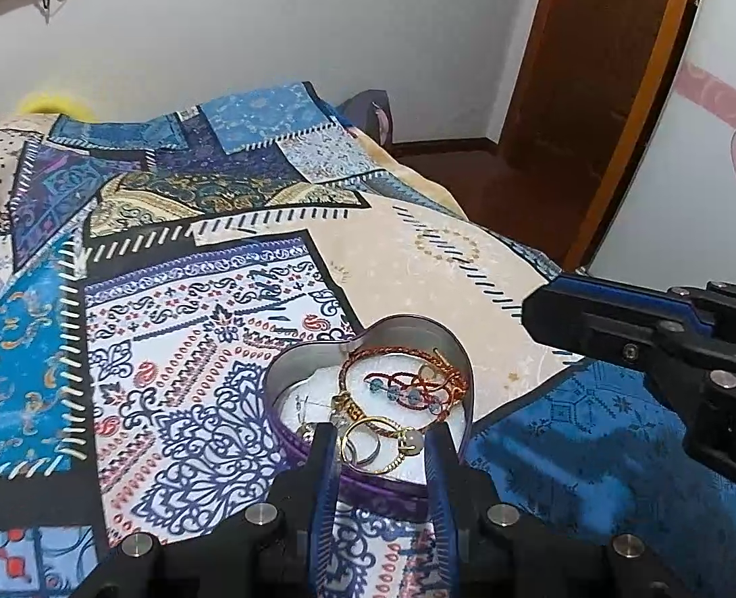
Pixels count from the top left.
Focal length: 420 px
How far is it from the spot at x=250, y=537 over to the spot at x=88, y=117 (inches)? A rough figure will do.
57

How far is it from the spot at x=240, y=524 over to the spot at x=217, y=412 (inches)? A rough figure will do.
5

How far is it from the spot at x=163, y=451 over to the spot at x=674, y=480 (inches)? A rough figure will do.
11

I want the one farther from the camera, the spot at x=674, y=480 or the spot at x=359, y=84.
spot at x=359, y=84

I need to know which is nearer the camera, the spot at x=88, y=117 or the spot at x=250, y=537.
spot at x=250, y=537

For this image, is the spot at x=240, y=524 less than 2 in away from the camera? (yes/no)
No.

